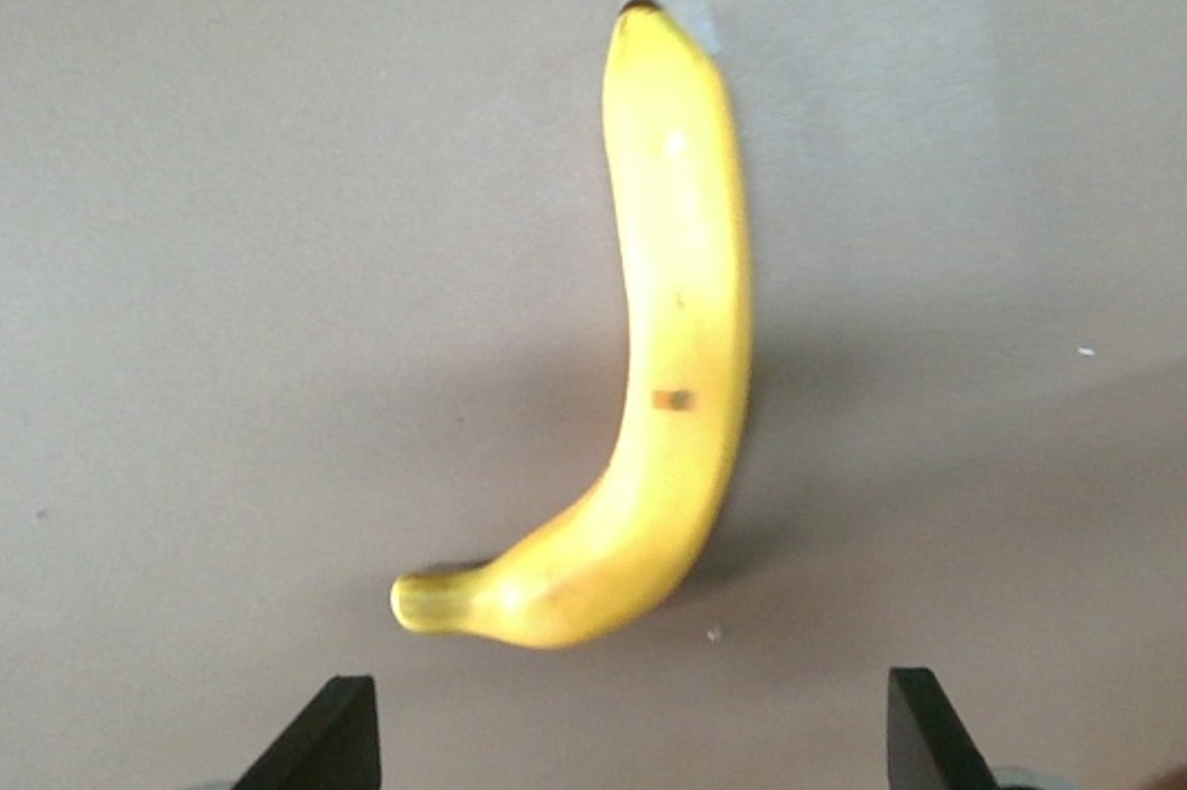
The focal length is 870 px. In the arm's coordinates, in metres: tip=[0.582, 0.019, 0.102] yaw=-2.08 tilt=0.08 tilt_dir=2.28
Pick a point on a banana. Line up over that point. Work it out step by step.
Banana: pixel (587, 572)
Going straight down, the gripper lands at: (662, 546)
Offset right in the image ≈ -0.021 m
Offset up in the image ≈ -0.008 m
Image right, in the arm's axes = (cos(yaw), sin(yaw)) = (cos(-2.08), sin(-2.08)) = (-0.487, -0.873)
Image up, in the arm's axes = (-sin(yaw), cos(yaw)) = (0.873, -0.487)
Move = offset right × image right + offset up × image up = -0.021 × (-0.487, -0.873) + (-0.008) × (0.873, -0.487) = (0.003, 0.022) m
New position = tip + move = (0.582, 0.019) + (0.003, 0.022) = (0.585, 0.041) m
Length of the move = √(0.003² + 0.022²) = 0.022 m
Already lined up (within 0.02 m)? 0.022 ≥ 0.02, so no
